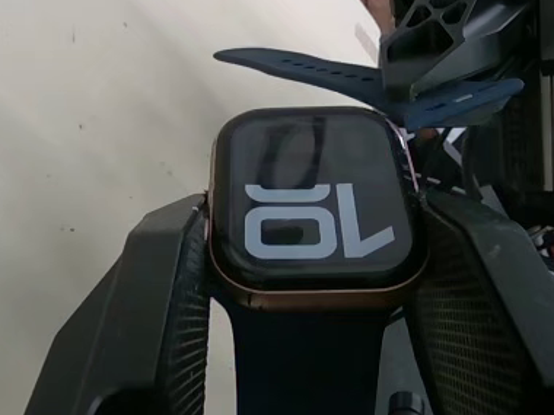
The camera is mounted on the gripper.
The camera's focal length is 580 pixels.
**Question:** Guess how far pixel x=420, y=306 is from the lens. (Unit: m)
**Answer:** Roughly 0.094m.

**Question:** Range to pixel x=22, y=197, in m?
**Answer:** Roughly 0.161m.

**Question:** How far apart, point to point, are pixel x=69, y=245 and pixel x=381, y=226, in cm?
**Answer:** Roughly 11.0cm.

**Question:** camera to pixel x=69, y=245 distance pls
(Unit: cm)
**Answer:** Roughly 16.7cm.

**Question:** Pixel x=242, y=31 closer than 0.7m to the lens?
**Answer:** Yep.

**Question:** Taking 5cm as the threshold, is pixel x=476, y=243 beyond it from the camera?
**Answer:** Yep.

